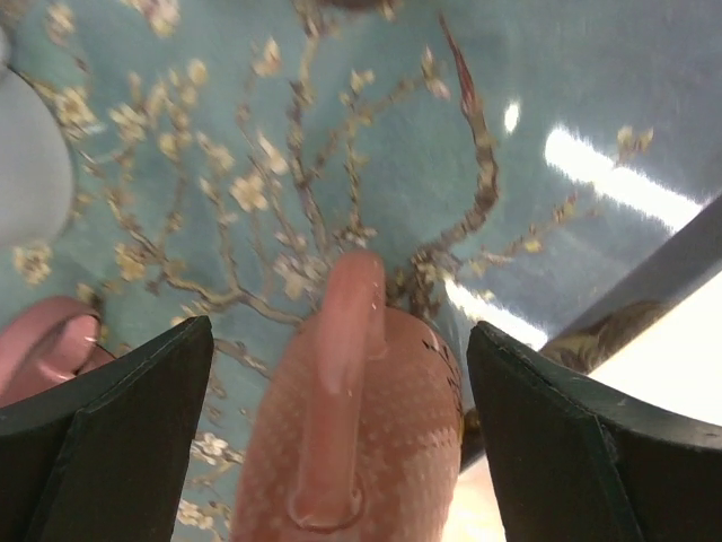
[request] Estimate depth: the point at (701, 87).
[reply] Around 15.1 centimetres.
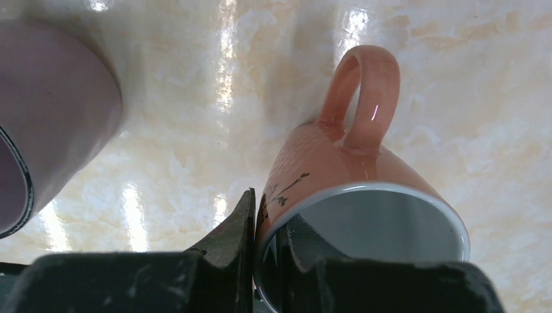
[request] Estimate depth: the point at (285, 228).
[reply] Around 9.3 centimetres.
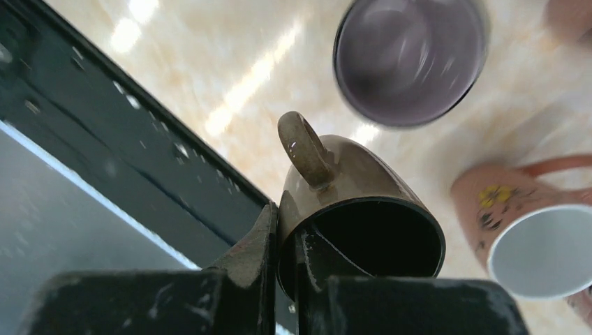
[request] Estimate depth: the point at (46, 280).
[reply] Around 38.5 centimetres.
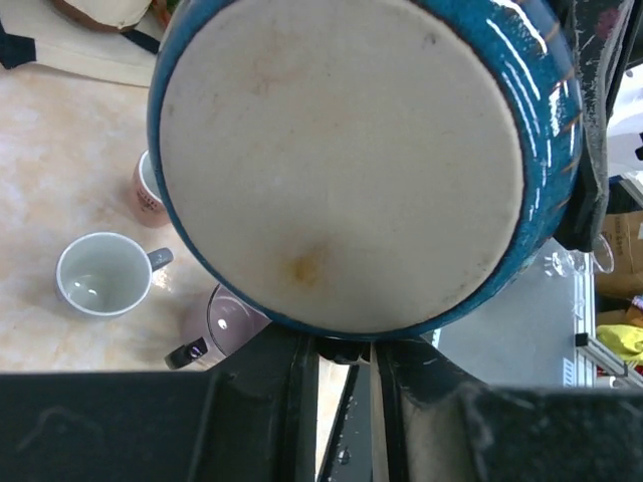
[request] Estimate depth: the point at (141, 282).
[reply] Around 37.1 centimetres.
